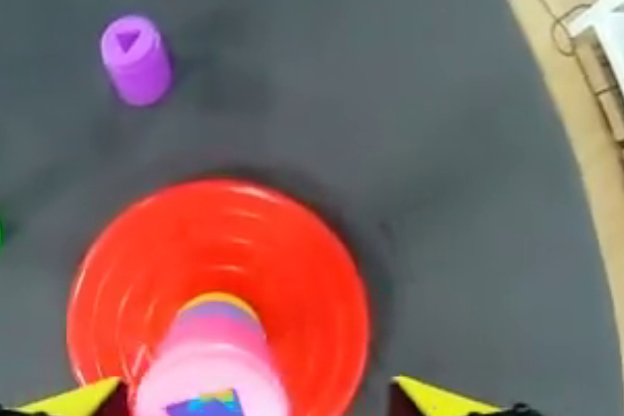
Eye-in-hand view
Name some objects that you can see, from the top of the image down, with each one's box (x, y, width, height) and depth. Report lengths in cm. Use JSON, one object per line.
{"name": "purple cylinder", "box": [100, 15, 73, 91], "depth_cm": 20.7}
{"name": "cardboard box", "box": [572, 33, 46, 61], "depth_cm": 114.3}

